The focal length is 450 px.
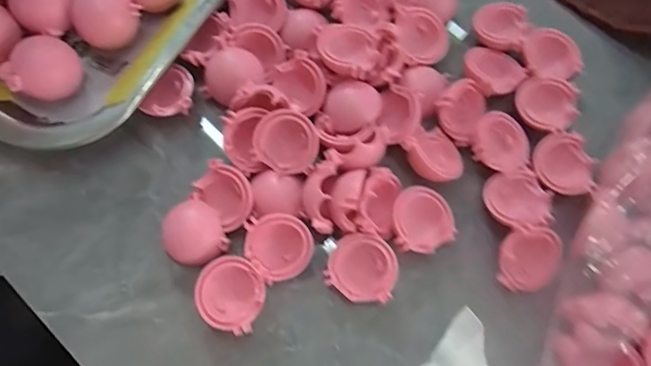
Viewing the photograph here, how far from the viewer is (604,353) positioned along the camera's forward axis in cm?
19.1

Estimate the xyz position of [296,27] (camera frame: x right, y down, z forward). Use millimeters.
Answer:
(-15, -81, 235)

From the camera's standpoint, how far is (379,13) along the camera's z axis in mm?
244

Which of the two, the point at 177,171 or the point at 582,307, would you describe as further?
the point at 177,171

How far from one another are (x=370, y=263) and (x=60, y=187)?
0.498 feet

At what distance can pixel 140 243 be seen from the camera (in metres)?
0.210

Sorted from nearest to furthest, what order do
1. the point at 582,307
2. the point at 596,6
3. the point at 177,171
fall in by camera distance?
the point at 582,307
the point at 177,171
the point at 596,6

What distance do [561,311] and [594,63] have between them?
152 millimetres

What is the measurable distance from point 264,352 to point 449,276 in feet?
0.304

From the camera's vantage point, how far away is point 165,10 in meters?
0.238

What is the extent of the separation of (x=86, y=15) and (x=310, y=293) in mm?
169

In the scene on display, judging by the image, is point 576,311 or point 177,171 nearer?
point 576,311

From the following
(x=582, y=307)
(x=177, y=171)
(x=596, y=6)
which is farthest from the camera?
(x=596, y=6)

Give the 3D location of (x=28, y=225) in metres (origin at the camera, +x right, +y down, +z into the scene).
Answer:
(-0.138, 0.020, 0.211)

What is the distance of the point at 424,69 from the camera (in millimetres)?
238

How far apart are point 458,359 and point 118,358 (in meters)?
0.148

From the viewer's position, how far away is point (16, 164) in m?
0.217

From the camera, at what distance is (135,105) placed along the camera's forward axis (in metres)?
0.209

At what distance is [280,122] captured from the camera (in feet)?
0.679

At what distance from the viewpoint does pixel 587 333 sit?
19.3 centimetres

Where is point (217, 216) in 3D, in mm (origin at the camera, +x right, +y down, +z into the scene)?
(-50, 15, 208)

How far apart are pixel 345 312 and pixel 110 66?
6.72 inches

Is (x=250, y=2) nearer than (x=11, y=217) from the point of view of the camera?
No
